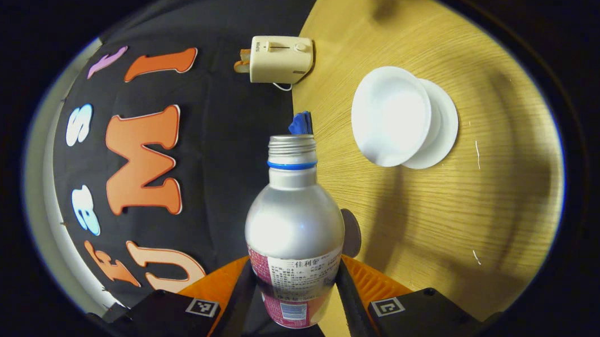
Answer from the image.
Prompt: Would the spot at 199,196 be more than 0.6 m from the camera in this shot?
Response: no

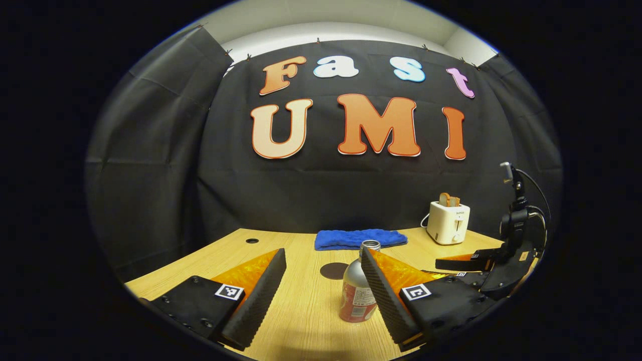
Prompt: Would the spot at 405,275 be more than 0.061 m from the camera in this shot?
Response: yes

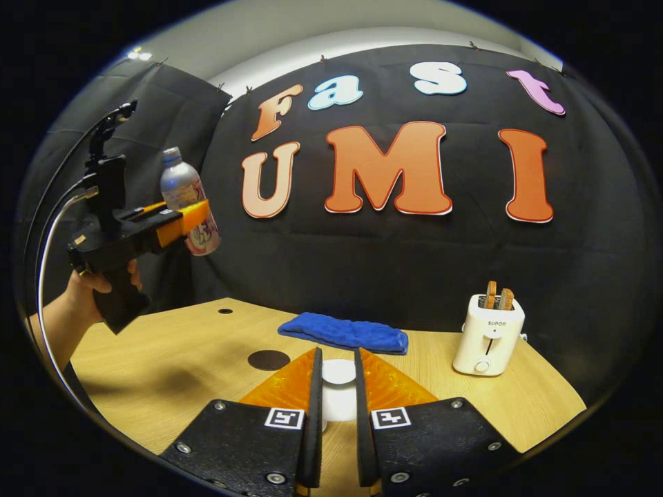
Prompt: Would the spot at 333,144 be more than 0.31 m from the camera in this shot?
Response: yes

